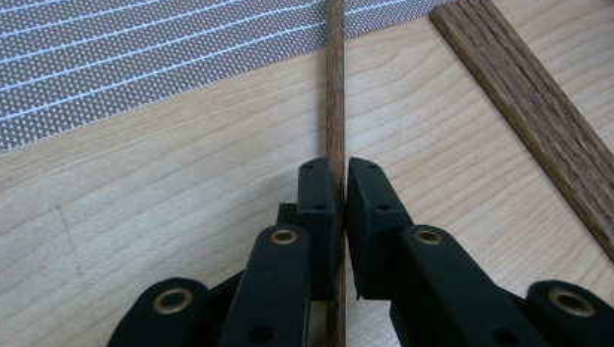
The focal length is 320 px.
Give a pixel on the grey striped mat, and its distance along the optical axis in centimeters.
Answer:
[139,57], 13.0 centimeters

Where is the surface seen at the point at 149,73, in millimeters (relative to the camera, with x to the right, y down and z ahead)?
(-62, -39, 128)

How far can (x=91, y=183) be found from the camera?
10.8 centimetres

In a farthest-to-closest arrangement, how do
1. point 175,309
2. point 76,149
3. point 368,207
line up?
1. point 76,149
2. point 368,207
3. point 175,309

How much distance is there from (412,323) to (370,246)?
0.72 inches

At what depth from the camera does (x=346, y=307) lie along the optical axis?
0.09 m

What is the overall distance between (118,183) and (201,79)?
5.1 centimetres

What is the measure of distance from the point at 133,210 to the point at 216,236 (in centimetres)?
2.9

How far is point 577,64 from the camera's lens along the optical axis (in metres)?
0.17

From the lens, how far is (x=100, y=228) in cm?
10.3

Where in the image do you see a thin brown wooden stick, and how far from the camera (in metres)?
(334, 87), 0.121 metres

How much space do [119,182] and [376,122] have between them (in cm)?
9.8

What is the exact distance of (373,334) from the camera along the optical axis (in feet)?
0.33

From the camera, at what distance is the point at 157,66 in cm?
12.9

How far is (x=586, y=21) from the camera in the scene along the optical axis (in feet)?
0.59

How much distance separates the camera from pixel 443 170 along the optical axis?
13.0 cm

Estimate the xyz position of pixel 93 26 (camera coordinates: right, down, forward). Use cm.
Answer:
(-8.8, -6.1, 13.3)

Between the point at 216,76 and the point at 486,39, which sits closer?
the point at 216,76
